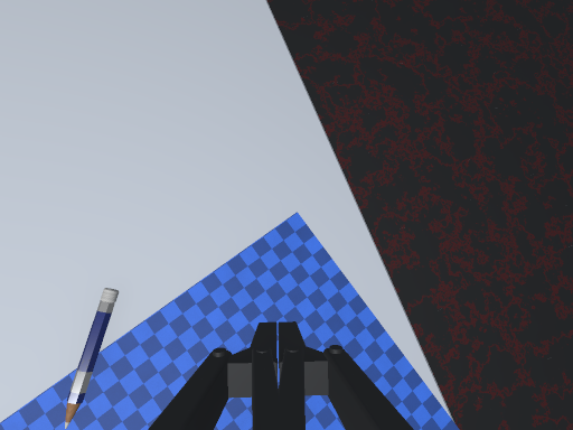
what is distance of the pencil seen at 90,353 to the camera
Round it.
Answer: Relative to the camera, the pencil seen at 90,353 sits at a depth of 0.24 metres.
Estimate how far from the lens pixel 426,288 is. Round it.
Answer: In this image, the depth of pixel 426,288 is roughly 1.17 metres.
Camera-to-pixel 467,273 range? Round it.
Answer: From the viewpoint of this photo, pixel 467,273 is 1.21 metres away.
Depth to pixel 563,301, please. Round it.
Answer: The estimated depth of pixel 563,301 from the camera is 1.23 metres.
